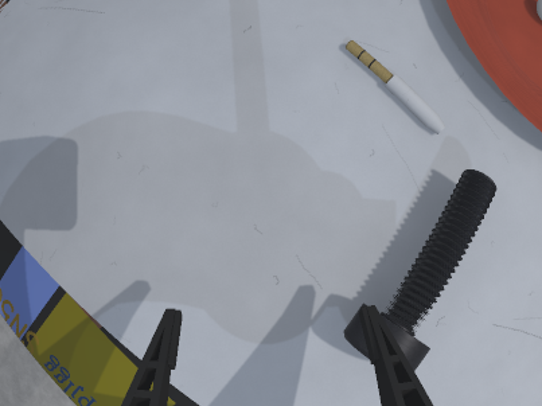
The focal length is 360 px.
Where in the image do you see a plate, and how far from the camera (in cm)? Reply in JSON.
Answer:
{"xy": [537, 51], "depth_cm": 17.6}

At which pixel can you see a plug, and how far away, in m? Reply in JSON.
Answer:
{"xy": [400, 89], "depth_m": 0.169}

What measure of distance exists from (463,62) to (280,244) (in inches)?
5.94

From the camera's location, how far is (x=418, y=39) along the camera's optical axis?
0.596 feet

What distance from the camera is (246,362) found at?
0.165 meters

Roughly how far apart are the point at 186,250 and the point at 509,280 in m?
0.176

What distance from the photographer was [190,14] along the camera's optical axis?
0.187 meters

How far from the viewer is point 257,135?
0.582 ft

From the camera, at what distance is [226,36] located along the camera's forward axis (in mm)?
185

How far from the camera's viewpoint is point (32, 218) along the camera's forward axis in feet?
0.579

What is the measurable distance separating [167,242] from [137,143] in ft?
0.183

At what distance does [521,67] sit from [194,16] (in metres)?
0.203

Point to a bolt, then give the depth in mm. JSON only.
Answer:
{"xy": [432, 266], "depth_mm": 143}

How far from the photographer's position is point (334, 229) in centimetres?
17.1

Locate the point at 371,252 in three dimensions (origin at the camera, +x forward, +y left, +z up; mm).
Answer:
(169, -50, -24)

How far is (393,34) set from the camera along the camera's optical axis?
182 millimetres

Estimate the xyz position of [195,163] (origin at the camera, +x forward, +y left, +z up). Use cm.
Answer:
(17.7, 3.8, 2.0)
